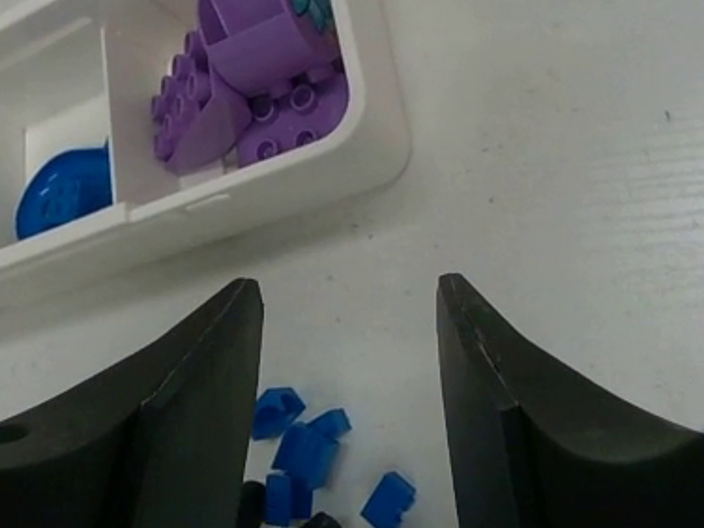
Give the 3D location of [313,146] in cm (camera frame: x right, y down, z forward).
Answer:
(-1.0, -3.1, 19.5)

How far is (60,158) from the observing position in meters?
0.30

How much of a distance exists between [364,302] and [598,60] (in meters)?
0.11

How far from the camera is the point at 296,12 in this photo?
20.9cm

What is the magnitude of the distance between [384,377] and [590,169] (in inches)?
3.61

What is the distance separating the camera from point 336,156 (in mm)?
200

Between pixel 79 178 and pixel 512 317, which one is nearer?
pixel 512 317

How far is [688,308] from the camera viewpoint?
0.20 metres

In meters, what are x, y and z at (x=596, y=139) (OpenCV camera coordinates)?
(0.074, -0.038, 0.219)

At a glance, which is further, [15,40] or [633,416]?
[15,40]

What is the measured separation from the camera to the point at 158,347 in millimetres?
107

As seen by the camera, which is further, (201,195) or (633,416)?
(201,195)

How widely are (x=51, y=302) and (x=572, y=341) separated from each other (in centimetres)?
21.4

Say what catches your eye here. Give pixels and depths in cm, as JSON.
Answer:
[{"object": "white three-compartment plastic tray", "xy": [375, 126], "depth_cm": 20.2}]

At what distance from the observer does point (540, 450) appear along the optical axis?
6.4 centimetres

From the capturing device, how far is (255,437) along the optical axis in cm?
25.4

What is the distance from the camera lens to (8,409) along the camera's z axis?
0.32 meters

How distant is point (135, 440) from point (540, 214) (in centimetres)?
17.2
